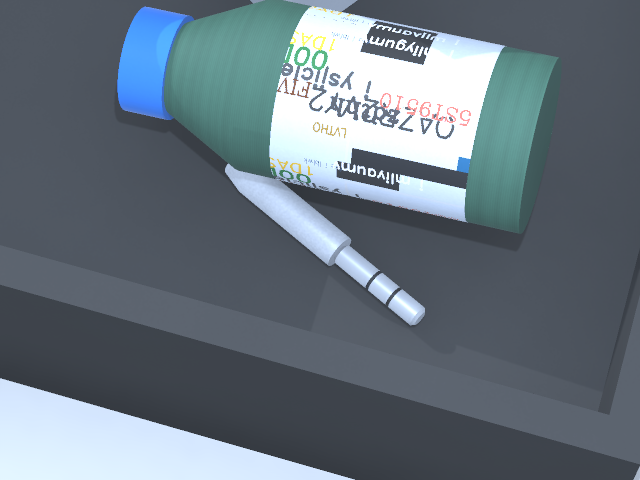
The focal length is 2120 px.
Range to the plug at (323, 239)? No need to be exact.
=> 60 centimeters.
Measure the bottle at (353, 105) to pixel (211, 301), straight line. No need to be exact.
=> 7 centimeters.
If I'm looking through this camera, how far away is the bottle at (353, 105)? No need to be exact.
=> 56 centimeters.
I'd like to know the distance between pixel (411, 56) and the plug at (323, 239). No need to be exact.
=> 6 centimeters.
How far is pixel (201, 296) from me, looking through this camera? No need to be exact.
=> 60 centimeters.
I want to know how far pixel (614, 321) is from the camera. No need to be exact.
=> 60 centimeters.
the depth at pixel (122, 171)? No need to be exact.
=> 61 centimeters.
